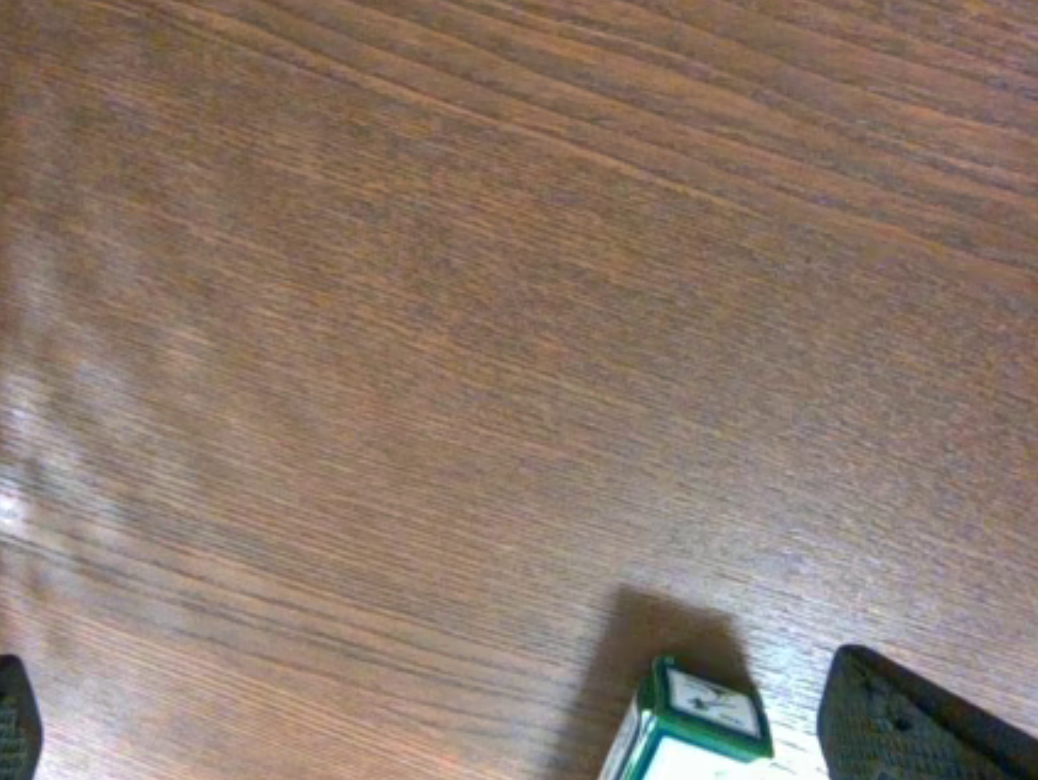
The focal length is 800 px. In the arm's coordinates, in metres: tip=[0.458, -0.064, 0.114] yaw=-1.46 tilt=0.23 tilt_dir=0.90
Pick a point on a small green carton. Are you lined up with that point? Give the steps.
Small green carton: pixel (692, 732)
Where the gripper would land: (507, 411)
Error right in the image ≈ 0.051 m
Error up in the image ≈ -0.075 m
Image right, in the arm's axes = (cos(yaw), sin(yaw)) = (cos(-1.46), sin(-1.46)) = (0.111, -0.994)
Image up, in the arm's axes = (-sin(yaw), cos(yaw)) = (0.994, 0.111)
Move = error right × image right + error up × image up = 0.051 × (0.111, -0.994) + (-0.075) × (0.994, 0.111) = (-0.069, -0.059) m
Goal = tip + move = (0.458, -0.064) + (-0.069, -0.059) = (0.389, -0.123) m
Distance to move = √((-0.069)² + (-0.059)²) = 0.091 m
Lined up (within 0.02 m)? 0.091 ≥ 0.02, so no
